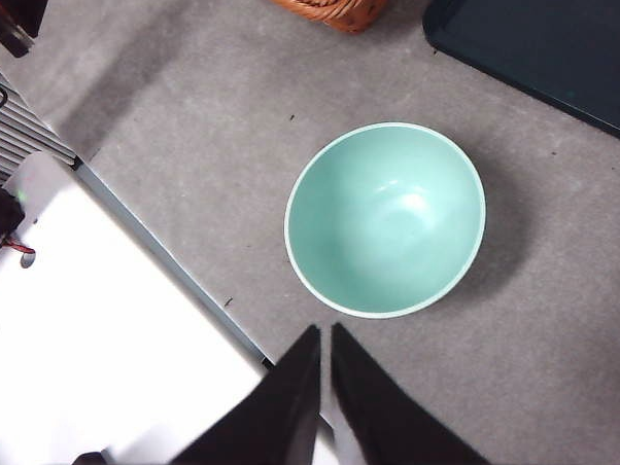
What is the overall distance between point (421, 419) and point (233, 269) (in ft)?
0.966

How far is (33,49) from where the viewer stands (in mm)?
549

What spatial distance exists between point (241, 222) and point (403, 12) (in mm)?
212

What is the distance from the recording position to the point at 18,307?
1.435 feet

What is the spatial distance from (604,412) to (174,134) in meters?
0.381

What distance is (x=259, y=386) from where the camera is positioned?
9.1 centimetres

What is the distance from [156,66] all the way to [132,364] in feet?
0.926

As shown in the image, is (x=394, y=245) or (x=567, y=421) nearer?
(x=567, y=421)

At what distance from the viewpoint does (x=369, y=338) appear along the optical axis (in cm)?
30.7

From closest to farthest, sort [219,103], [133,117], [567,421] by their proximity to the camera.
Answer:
[567,421]
[219,103]
[133,117]

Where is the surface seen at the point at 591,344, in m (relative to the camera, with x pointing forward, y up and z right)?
(0.257, -0.063, 0.158)

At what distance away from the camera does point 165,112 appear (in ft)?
1.436

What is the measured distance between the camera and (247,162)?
38.6 cm

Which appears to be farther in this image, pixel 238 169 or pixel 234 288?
pixel 238 169

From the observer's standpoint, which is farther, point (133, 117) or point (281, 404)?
point (133, 117)

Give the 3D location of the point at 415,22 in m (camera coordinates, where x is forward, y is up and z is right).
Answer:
(0.362, 0.165, 0.083)

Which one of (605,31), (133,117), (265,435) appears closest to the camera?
(265,435)

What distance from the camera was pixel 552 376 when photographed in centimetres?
26.1

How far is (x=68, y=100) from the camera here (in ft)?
1.626

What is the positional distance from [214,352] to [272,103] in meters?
0.207

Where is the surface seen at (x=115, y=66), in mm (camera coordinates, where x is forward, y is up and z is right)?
(484, 171, -199)

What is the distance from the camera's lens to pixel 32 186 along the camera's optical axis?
1.566 ft

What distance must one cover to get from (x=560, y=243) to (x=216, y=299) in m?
0.241
